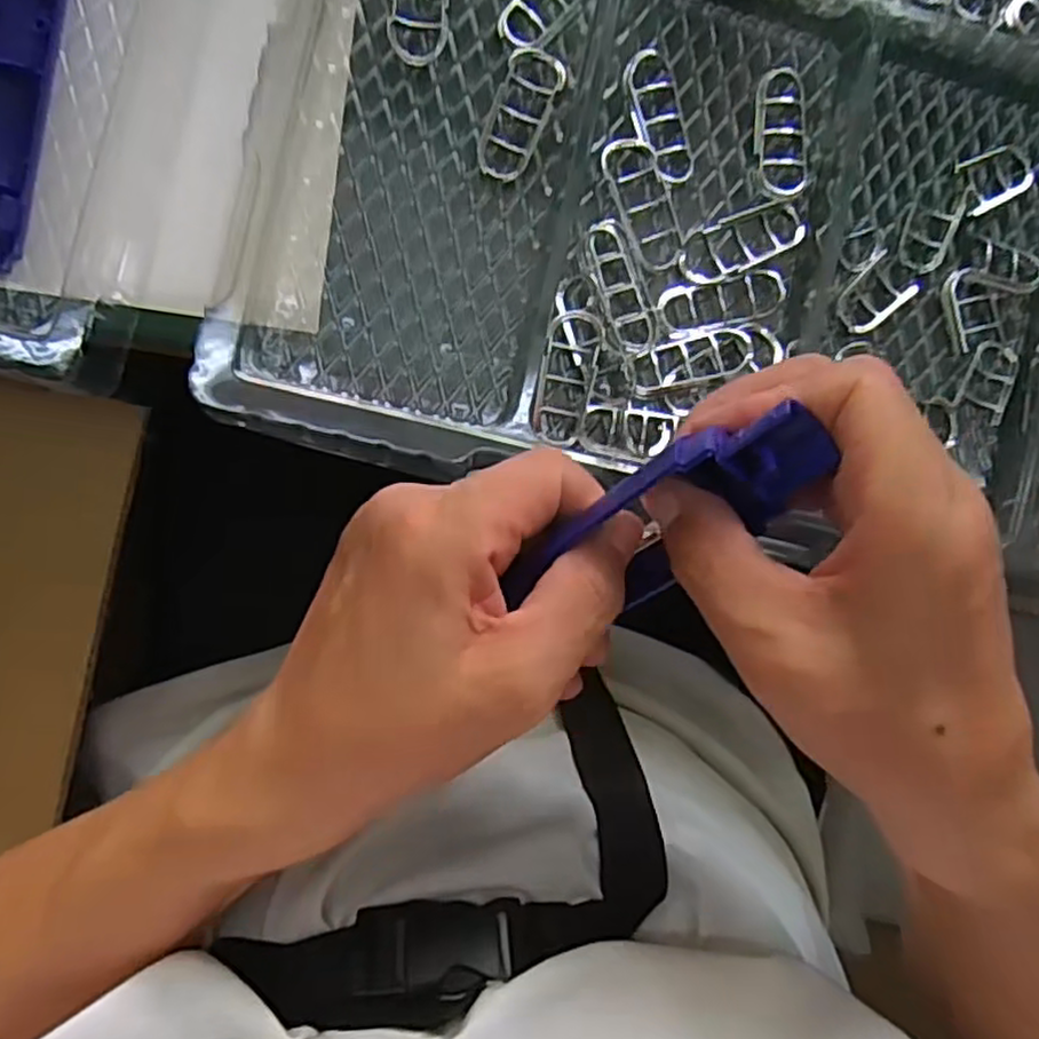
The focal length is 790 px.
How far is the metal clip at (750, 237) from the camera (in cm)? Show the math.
Edges: (679, 270), (803, 220)
True span ≈ 5.4 cm
Apparent span = √((803 - 679)² + (270 - 220)²) = 134 px
Depth = focal length · true span / apparent span = 790 · 5.4 / 134 = 31.8 cm
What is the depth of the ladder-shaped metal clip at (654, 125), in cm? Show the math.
Edges: (641, 50), (672, 184)
True span ≈ 5.5 cm
Apparent span = √((672 - 641)² + (184 - 50)²) = 138 px
Depth = focal length · true span / apparent span = 790 · 5.5 / 138 = 31.5 cm
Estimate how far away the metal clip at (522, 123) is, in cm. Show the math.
Edges: (545, 51), (492, 179)
True span ≈ 5.4 cm
Apparent span = √((545 - 492)² + (179 - 51)²) = 139 px
Depth = focal length · true span / apparent span = 790 · 5.4 / 139 = 30.7 cm
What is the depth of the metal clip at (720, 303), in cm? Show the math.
Edges: (656, 313), (786, 289)
True span ≈ 5.4 cm
Apparent span = √((786 - 656)² + (313 - 289)²) = 132 px
Depth = focal length · true span / apparent span = 790 · 5.4 / 132 = 32.3 cm
